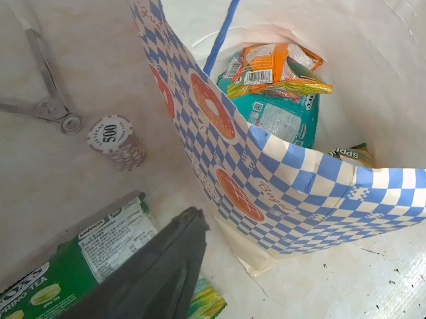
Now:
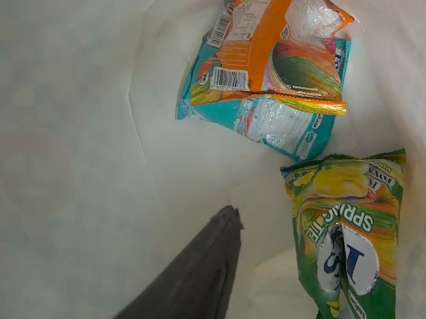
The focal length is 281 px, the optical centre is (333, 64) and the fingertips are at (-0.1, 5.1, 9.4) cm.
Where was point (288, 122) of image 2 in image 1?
[288, 118]
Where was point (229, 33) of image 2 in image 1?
[254, 56]
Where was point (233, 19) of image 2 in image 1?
[247, 57]
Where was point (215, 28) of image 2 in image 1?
[230, 68]
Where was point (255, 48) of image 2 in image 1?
[276, 57]
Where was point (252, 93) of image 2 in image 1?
[274, 83]
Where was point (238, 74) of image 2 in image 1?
[265, 72]
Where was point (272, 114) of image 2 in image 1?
[278, 111]
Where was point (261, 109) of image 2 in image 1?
[270, 106]
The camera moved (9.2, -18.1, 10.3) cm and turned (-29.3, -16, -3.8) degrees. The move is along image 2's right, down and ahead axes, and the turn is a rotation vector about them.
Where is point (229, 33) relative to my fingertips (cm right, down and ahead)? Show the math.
In image 1: (254, 56)
Lens distortion: small
Without the rotation = (254, 56) rotated by (29.3, 16, 3.8) degrees = (336, -105)
Shift in y = -105 - 33 = -138 px
Pixels from centre = -105 - 64 = -169 px
Depth = (focal length · move down - pixels from centre · move ahead) / shift = (281 · (-18.1) - (-169) · 10.3) / (-138) = (-5086.1 - (-1740.7)) / (-138) = -3345.4 / (-138) = 24.2 cm
Right of the camera ≈ -8.9 cm
Down from the camera ≈ -2.5 cm
From the fingertips = (right, down, depth) - fingertips = (-8.9, -2.5, 24.2) - (-0.1, 5.1, 9.4) = (-8.8, -7.6, 14.8) cm
Is that point where the fingertips would close? no
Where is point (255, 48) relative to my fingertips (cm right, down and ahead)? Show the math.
In image 1: (276, 57)
Lens distortion: small
Without the rotation = (276, 57) rotated by (29.3, 16, 3.8) degrees = (360, -104)
Shift in y = -104 - 48 = -152 px
Pixels from centre = -104 - 64 = -168 px
Depth = (focal length · move down - pixels from centre · move ahead) / shift = (281 · (-18.1) - (-168) · 10.3) / (-152) = (-5086.1 - (-1730.4)) / (-152) = -3355.7 / (-152) = 22.1 cm
Right of the camera = (x - centre x) · depth / focal length = (255 - 333) · 22.1 / 281 = -6.1 cm
Down from the camera = (y - centre y) · depth / focal length = (48 - 64) · 22.1 / 281 = -1.3 cm
From the fingertips = (right, down, depth) - fingertips = (-6.1, -1.3, 22.1) - (-0.1, 5.1, 9.4) = (-6.0, -6.4, 12.7) cm
Is that point where the fingertips would close? no
